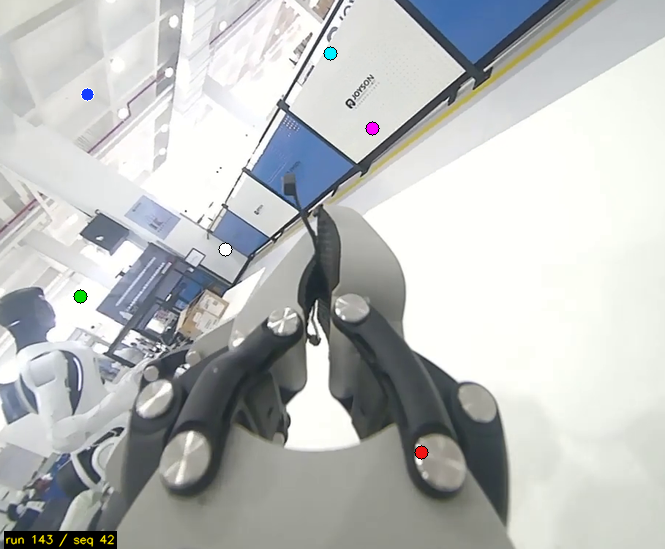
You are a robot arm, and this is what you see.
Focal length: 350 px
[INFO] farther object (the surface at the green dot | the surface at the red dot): The surface at the green dot
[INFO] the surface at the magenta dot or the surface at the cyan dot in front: The surface at the cyan dot
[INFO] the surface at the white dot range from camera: 16.4 ft
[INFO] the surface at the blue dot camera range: 17.9 ft
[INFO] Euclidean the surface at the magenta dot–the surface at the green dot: 19.0 ft
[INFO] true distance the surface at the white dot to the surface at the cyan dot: 11.2 ft
